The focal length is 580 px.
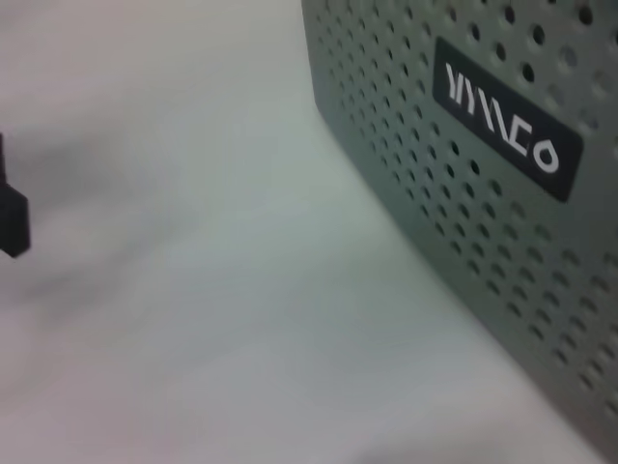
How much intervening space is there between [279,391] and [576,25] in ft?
0.546

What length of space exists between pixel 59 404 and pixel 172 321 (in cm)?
5.4

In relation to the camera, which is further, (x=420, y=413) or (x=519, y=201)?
(x=420, y=413)

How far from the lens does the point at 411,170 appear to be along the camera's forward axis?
0.740 feet

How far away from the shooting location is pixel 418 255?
0.265 m

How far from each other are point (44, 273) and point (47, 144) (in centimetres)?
9.1

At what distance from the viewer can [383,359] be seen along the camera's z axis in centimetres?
23.7

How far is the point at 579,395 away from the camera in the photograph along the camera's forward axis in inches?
7.57

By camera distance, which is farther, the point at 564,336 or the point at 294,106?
the point at 294,106

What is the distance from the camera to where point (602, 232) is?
0.474 ft

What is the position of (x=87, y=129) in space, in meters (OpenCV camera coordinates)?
(-0.130, -0.060, 0.337)

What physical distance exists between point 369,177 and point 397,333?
7.7 cm

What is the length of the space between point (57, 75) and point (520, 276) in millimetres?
313

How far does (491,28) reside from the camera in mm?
147

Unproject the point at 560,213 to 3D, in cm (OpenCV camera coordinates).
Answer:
(6.5, -0.6, 15.6)

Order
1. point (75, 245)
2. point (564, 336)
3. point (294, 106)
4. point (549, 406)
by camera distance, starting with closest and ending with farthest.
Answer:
point (564, 336) < point (549, 406) < point (75, 245) < point (294, 106)

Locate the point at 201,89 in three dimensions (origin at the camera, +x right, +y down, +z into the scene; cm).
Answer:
(-6.8, -8.7, 35.2)

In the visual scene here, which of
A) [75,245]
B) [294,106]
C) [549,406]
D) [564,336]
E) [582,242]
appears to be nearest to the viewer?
[582,242]

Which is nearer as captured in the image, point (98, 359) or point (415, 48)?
point (415, 48)

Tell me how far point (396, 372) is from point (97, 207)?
172 millimetres

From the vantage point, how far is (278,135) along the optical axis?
0.322 meters

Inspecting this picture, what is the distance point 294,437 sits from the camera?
0.220m

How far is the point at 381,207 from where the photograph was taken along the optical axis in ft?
0.928
